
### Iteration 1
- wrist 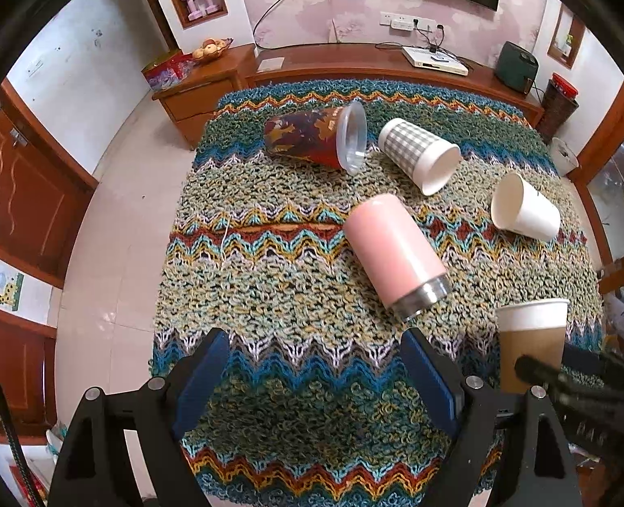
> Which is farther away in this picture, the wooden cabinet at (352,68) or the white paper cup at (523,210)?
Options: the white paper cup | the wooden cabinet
the wooden cabinet

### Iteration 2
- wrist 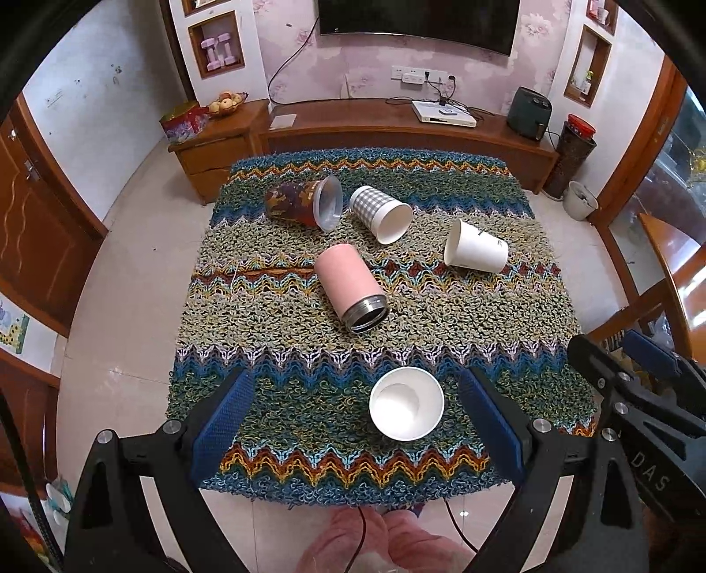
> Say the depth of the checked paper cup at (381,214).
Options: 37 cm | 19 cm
37 cm
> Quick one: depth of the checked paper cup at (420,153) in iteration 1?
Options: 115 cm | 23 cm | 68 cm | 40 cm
23 cm
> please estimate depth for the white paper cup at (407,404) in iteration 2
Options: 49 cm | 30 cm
30 cm
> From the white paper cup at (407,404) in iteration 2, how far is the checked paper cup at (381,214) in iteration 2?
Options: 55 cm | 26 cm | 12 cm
26 cm
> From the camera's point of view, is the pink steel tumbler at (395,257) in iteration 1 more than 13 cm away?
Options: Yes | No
Yes
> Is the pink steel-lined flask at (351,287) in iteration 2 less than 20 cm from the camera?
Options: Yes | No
No
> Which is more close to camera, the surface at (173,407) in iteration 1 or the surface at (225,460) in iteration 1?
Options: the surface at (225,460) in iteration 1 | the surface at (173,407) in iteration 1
the surface at (173,407) in iteration 1
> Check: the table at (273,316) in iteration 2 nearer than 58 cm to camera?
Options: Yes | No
Yes
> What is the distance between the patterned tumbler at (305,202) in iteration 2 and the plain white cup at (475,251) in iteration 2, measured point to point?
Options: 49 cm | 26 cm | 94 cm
26 cm
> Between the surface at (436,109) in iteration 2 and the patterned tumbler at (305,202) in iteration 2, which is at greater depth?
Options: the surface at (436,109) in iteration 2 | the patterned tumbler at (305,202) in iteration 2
the surface at (436,109) in iteration 2
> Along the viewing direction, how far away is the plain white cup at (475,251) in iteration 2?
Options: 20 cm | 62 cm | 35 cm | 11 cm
35 cm
